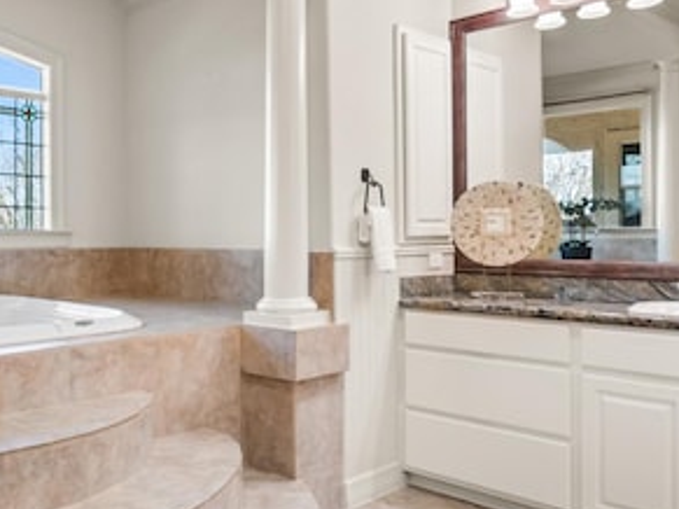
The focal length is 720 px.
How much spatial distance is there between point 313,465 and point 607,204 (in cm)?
161

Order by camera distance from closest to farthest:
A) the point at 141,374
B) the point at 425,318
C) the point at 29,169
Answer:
the point at 141,374 → the point at 425,318 → the point at 29,169

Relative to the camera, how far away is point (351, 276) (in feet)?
9.85

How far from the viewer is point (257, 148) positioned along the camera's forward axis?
3.55 m

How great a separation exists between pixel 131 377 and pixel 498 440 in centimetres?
146

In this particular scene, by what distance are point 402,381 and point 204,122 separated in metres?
1.66

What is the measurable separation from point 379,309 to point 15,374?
1593 mm

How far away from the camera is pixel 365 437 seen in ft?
10.2

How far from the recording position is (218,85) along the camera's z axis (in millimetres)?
3694

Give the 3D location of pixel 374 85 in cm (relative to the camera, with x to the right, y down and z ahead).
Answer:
(13, -71, 311)

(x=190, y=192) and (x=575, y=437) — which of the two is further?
(x=190, y=192)

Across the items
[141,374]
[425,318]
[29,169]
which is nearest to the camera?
[141,374]

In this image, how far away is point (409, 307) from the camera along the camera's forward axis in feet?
10.6

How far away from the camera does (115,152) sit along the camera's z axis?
4106mm

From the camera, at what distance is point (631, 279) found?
10.5ft

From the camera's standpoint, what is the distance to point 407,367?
3.24 m

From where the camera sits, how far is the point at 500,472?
3004 mm

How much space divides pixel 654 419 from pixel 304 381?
115 centimetres

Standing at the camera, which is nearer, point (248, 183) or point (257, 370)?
point (257, 370)

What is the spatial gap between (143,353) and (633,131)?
2155 mm

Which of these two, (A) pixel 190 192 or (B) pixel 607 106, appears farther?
(A) pixel 190 192

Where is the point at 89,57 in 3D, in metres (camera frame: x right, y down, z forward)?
(-1.45, -1.16, 3.98)

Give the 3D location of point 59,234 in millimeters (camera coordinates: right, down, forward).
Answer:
(-1574, -110, 3827)
